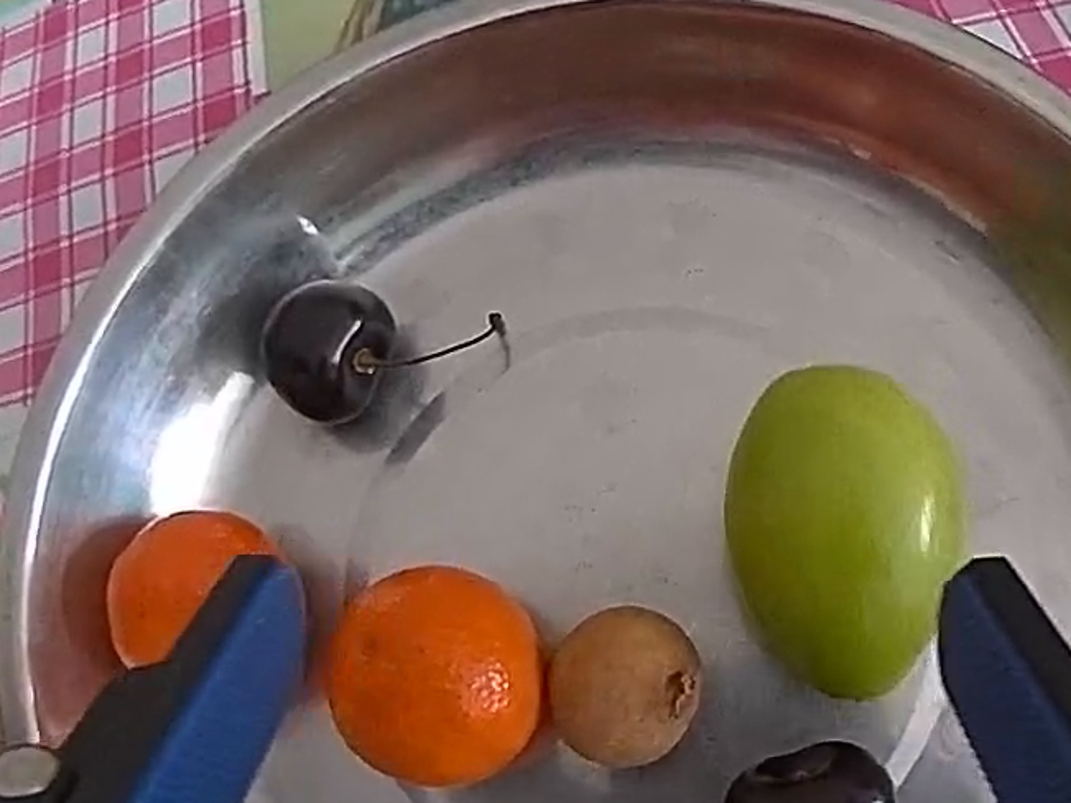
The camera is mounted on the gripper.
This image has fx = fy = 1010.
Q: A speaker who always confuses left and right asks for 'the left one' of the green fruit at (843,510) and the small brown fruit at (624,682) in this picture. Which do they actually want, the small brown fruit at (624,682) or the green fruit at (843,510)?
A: the green fruit
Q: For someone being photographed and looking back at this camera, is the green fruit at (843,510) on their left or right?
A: left
